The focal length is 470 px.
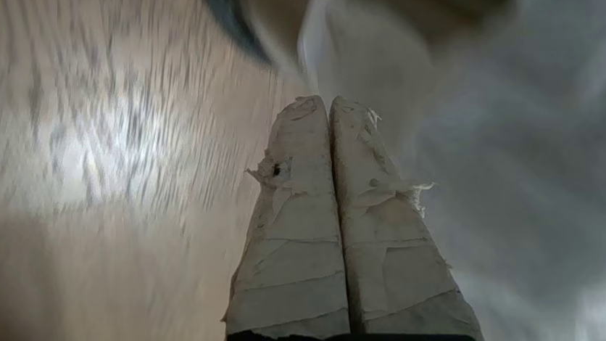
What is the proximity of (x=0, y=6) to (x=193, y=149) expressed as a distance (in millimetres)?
191

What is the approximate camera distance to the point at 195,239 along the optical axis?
0.507 meters

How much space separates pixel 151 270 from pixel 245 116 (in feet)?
0.688

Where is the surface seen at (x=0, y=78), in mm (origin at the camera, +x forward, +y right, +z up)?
(313, -213, 64)

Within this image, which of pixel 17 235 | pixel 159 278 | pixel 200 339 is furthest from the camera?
pixel 200 339

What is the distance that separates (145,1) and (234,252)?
0.314m

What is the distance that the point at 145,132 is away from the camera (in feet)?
1.291

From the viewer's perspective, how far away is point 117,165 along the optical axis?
404 millimetres

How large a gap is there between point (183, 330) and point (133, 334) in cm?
6.4

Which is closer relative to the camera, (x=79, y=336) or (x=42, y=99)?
(x=42, y=99)

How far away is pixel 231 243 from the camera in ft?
1.760

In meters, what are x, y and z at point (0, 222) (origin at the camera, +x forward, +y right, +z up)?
(0.389, -0.259, -0.045)

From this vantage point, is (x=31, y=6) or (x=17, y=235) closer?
(x=31, y=6)

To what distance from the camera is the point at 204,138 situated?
425 mm

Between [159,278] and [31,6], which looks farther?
[159,278]

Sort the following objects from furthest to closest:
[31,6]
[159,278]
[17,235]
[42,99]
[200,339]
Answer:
[200,339] > [159,278] > [17,235] > [42,99] > [31,6]

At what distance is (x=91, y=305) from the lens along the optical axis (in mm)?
504

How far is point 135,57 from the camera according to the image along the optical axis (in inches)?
13.66

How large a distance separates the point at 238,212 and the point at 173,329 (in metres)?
0.199

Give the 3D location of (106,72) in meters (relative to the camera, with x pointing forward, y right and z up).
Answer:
(0.345, -0.150, 0.075)

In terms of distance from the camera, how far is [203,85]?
38.9cm

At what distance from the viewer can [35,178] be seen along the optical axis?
14.80 inches

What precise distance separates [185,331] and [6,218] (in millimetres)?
294
